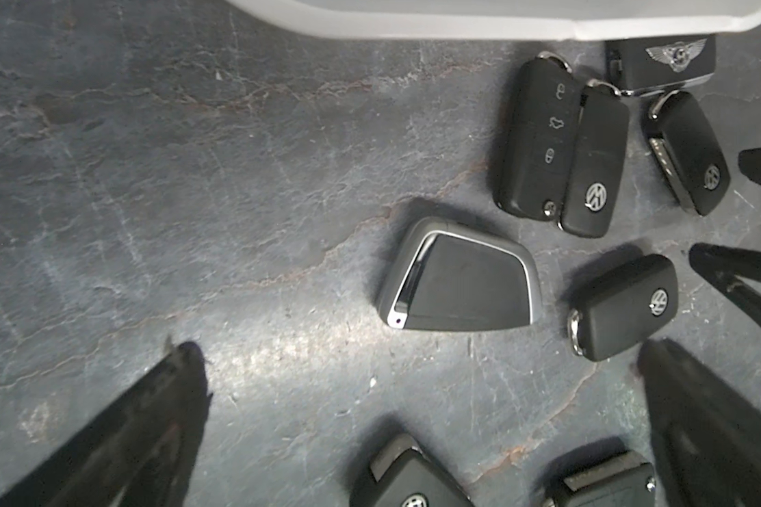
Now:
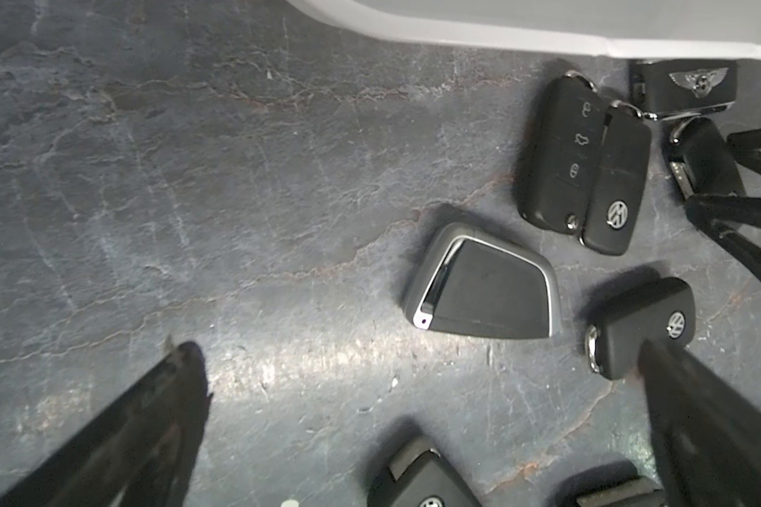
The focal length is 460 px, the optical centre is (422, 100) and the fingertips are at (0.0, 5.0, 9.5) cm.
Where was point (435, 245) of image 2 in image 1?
[407, 242]
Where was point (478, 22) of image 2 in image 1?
[439, 12]
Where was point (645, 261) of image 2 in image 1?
[626, 239]
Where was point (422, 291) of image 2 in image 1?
[395, 291]
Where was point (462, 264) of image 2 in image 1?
[436, 260]
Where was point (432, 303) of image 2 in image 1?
[406, 301]
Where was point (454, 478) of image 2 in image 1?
[437, 473]
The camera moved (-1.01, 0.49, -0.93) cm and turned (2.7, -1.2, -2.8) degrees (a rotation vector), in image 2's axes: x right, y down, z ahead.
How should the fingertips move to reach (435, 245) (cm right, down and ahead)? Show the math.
Match in image 1: (407, 242)
Lens distortion: small
Without the rotation = (407, 242) rotated by (-2.7, 1.2, 2.8) degrees = (409, 265)
Disparity in x = 409 - 435 = -26 px
Pixels from centre = 409 - 422 = -13 px
Depth = (focal length * move right - pixels from centre * move ahead) / disparity = (460 * (-1.01) - (-13) * (-0.93)) / (-26) = (-464.6 - 12.09) / (-26) = -476.69 / (-26) = 18.3 cm
Right of the camera: about 0.5 cm
Down from the camera: about 5.4 cm
From the fingertips = (right, down, depth) - fingertips = (0.5, 5.4, 18.3) - (0.0, 5.0, 9.5) = (0.5, 0.4, 8.8) cm
Between the fingers? no
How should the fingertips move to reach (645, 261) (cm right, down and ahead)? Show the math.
Match in image 1: (626, 239)
Lens distortion: small, but non-square pixels can throw off triangulation
Depth by eye: about 24.8 cm
Right of the camera: about 12.0 cm
Down from the camera: about 8.1 cm
From the fingertips = (right, down, depth) - fingertips = (12.0, 8.1, 24.8) - (0.0, 5.0, 9.5) = (12.0, 3.1, 15.3) cm
Between the fingers? no
